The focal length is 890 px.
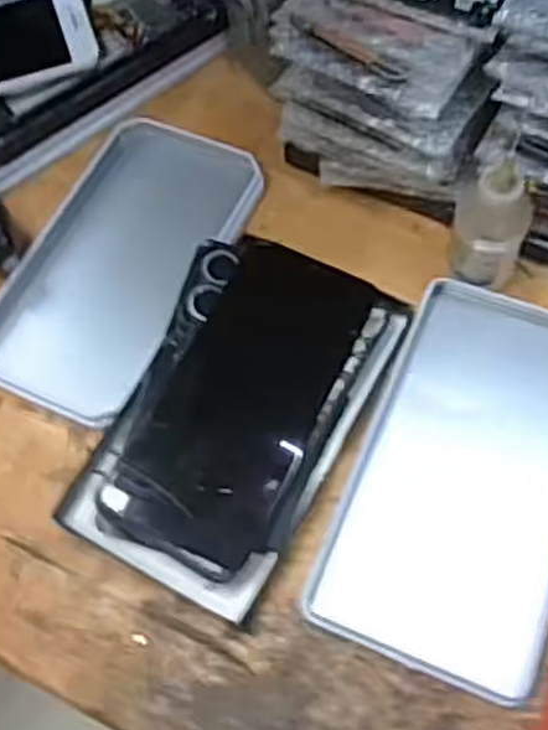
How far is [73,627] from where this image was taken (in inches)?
15.90

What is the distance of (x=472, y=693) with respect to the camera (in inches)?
14.84

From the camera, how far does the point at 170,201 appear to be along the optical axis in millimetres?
509

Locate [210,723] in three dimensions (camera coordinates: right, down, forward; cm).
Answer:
(-2.7, 14.9, 38.7)

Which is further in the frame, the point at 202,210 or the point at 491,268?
the point at 202,210

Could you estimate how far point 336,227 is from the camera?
486 mm

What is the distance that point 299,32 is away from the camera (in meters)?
0.41

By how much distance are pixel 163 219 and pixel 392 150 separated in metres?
0.15

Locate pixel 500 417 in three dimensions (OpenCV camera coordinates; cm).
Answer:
(11.5, 2.6, 45.5)

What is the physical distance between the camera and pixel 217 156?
1.679ft

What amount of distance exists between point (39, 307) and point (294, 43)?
198mm

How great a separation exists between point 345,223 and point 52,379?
0.18 metres

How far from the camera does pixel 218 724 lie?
1.268 feet

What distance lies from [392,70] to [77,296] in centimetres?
21.7

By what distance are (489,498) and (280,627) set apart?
12.0cm

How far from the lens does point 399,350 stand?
440 millimetres

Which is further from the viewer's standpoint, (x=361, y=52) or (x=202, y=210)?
(x=202, y=210)

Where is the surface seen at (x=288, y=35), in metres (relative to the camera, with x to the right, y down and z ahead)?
(0.007, -0.159, 0.418)

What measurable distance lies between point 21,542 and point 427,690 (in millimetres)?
194

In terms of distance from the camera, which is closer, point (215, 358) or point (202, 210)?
point (215, 358)

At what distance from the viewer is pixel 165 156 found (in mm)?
503
